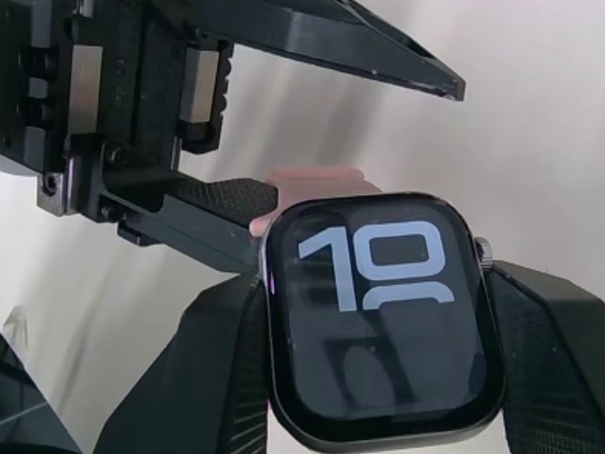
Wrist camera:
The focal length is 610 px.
Is the surface at <205, 337> more in the foreground than the surface at <319, 16>? (Y/N)
=> Y
The surface at <213, 197> or the surface at <86, 363>: which one is nearer the camera?
=> the surface at <213, 197>
Work out whether the surface at <207, 422> or the surface at <324, 288> is the more distant one.
=> the surface at <324, 288>
